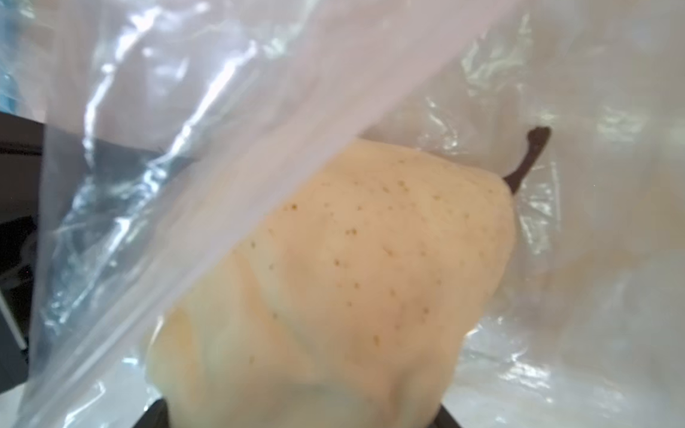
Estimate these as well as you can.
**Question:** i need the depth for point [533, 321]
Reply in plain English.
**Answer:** Depth: 12.6 cm.

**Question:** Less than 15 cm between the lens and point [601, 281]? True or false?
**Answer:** true

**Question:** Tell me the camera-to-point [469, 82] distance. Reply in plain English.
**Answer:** It's roughly 11.7 cm from the lens.

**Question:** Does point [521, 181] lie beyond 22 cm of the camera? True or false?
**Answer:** false

